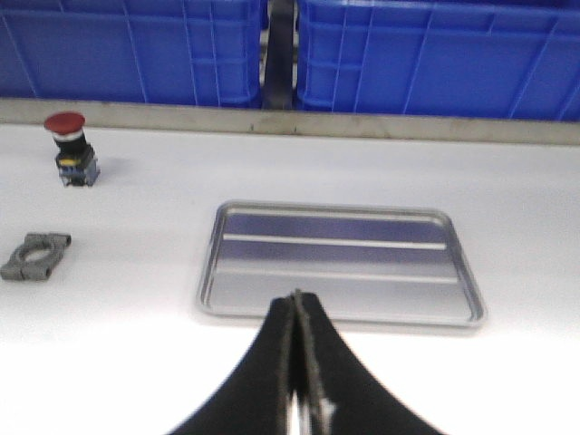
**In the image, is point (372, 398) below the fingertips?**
yes

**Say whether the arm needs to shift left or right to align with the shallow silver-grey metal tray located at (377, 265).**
right

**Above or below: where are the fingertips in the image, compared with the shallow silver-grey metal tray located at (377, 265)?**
below

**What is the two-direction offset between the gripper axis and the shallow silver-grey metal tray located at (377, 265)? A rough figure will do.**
8cm right, 12cm down

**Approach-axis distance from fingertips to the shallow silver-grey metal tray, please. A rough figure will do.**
27cm

